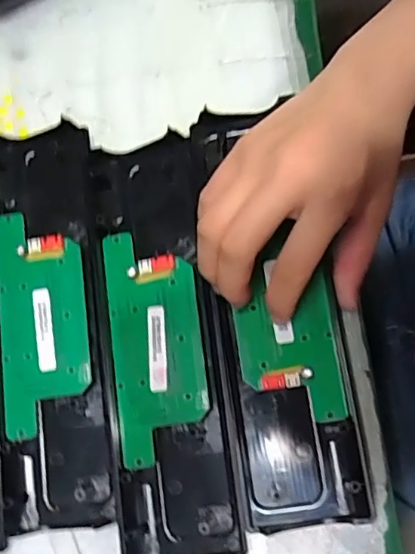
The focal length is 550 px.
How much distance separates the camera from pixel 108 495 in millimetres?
309

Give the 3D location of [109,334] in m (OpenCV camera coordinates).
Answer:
(-0.060, 0.035, 0.331)

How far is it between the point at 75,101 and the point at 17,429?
0.218 meters

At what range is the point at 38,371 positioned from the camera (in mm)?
326

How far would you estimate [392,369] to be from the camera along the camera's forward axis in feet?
1.491

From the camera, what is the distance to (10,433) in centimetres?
31.8

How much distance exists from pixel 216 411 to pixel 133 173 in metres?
0.157

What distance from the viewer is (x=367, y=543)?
11.49 inches

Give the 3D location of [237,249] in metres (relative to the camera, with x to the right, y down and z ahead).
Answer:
(0.015, -0.013, 0.277)

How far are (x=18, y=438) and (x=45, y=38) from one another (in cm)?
27.0

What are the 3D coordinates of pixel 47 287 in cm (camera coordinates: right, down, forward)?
(-9.9, 0.7, 34.0)

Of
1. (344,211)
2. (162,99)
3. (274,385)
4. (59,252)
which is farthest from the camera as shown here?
(162,99)

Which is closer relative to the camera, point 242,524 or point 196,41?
point 242,524

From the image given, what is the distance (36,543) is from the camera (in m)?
0.301

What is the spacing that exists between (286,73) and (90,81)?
130mm

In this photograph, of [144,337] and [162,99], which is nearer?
[144,337]

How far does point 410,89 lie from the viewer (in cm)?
30.4

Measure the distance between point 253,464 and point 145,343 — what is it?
94mm

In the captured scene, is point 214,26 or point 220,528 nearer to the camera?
point 220,528

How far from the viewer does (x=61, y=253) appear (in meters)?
0.343

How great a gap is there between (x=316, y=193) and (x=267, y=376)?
0.103 m

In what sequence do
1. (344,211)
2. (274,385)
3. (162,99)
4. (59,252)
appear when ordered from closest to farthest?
(344,211), (274,385), (59,252), (162,99)

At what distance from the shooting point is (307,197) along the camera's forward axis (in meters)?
0.272
